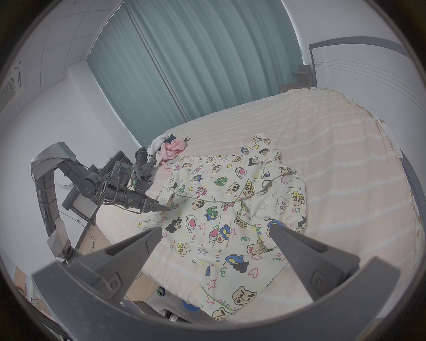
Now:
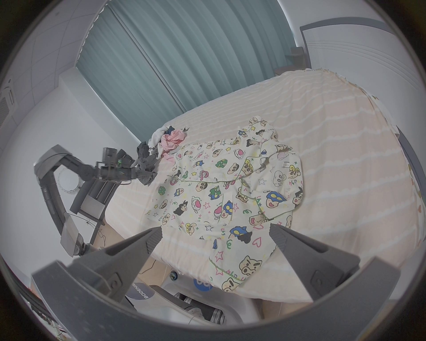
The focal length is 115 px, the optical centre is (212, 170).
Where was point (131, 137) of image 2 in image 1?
[131, 140]
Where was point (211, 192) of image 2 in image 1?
[207, 212]
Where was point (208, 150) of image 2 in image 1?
[207, 165]
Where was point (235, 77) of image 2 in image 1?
[241, 91]
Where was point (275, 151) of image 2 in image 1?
[279, 174]
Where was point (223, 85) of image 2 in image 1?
[228, 98]
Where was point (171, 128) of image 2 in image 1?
[172, 136]
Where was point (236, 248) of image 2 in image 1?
[230, 277]
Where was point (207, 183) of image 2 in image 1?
[204, 201]
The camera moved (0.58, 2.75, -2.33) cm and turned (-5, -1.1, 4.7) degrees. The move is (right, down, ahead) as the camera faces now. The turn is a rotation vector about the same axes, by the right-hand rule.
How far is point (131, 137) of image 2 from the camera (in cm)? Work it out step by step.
Match in image 1: (131, 140)
Lens distortion: too large to triangulate
Estimated depth ≈ 228.9 cm
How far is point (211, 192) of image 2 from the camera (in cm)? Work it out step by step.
Match in image 1: (207, 212)
Lens distortion: small
Corrected for the turn = (207, 212) rotated by (5, 1.1, -4.7) degrees = (212, 201)
Shift in y = 201 - 192 = 9 px, too small to triangulate
Estimated depth ≈ 38.9 cm
